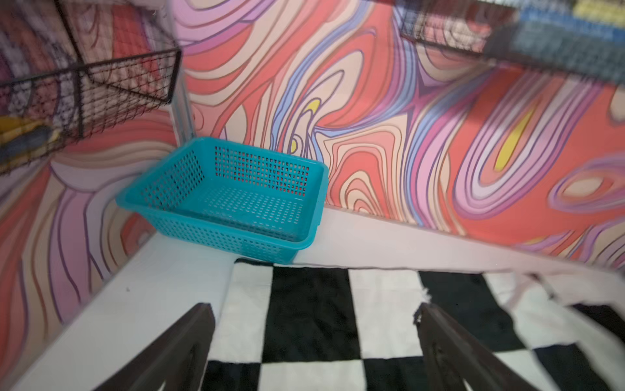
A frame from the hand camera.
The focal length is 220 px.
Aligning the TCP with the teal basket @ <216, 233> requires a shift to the left.
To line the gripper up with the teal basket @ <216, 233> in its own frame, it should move 16.7 cm to the left and 14.5 cm down.
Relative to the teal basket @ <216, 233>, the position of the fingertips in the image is lower.
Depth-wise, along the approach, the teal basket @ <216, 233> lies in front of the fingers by 24.9 cm.
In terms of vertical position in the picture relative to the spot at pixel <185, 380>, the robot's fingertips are further up.
